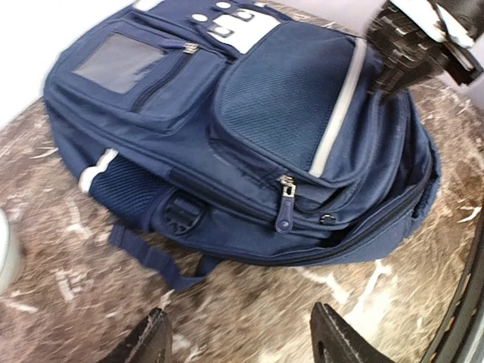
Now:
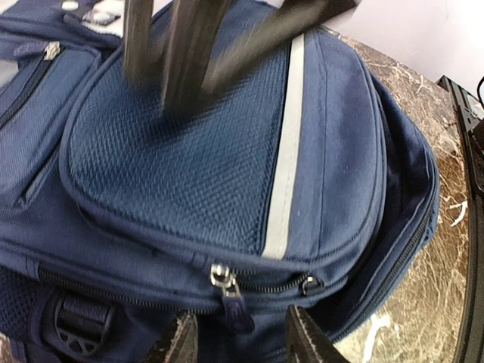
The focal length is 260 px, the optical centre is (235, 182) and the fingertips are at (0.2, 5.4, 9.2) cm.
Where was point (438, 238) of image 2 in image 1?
[445, 226]
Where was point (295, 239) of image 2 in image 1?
[327, 170]
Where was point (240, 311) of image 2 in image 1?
[290, 209]
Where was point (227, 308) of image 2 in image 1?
[283, 204]
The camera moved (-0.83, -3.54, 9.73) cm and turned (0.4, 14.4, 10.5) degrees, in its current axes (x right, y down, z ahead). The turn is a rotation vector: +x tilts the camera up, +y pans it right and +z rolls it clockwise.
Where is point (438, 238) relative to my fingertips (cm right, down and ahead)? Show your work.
Same point in image 1: (445, 226)
Lens distortion: too large to triangulate
Estimated depth ≈ 19.2 cm
Right of the camera ≈ 19.4 cm
Down from the camera ≈ 5.4 cm
From the fingertips = (right, down, depth) − fingertips = (19.4, 5.4, 19.2) − (0.2, 5.4, 9.2) = (19.2, 0.0, 10.0) cm
Between the fingers? no
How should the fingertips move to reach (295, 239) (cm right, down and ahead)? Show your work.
Same point in image 1: (327, 170)
Lens distortion: small
Without the rotation = (327, 170) rotated by (-0.4, -14.4, -10.5) degrees = (255, 163)
Parallax in y = 163 − 239 = -76 px
Pixels from centre = 163 − 182 = -19 px
Depth = (focal length × move down − pixels from centre × move ahead) ÷ parallax = (260 × (-3.54) − (-19) × 9.73) ÷ (-76) = (-920.4 − (-184.87)) ÷ (-76) = -735.53 ÷ (-76) = 9.7 cm
Right of the camera = (x − centre x) × depth ÷ focal length = (295 − 235) × 9.7 ÷ 260 = 2.2 cm
Down from the camera = (y − centre y) × depth ÷ focal length = (239 − 182) × 9.7 ÷ 260 = 2.1 cm
From the fingertips = (right, down, depth) − fingertips = (2.2, 2.1, 9.7) − (0.2, 5.4, 9.2) = (2.0, -3.3, 0.5) cm
Between the fingers? no
